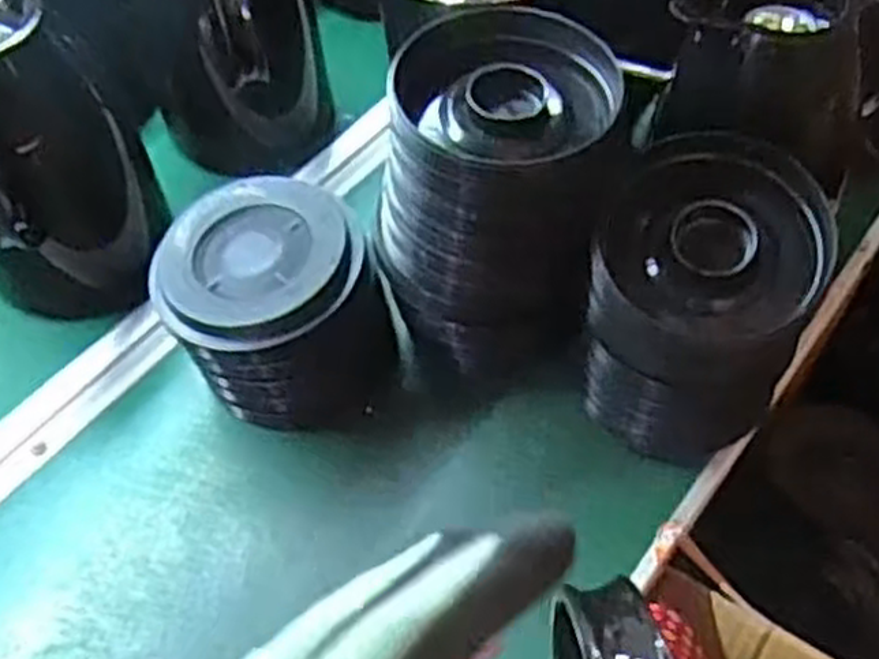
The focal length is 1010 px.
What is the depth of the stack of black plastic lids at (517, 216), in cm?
59.9
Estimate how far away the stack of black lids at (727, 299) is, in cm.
57.4
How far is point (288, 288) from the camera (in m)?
0.561
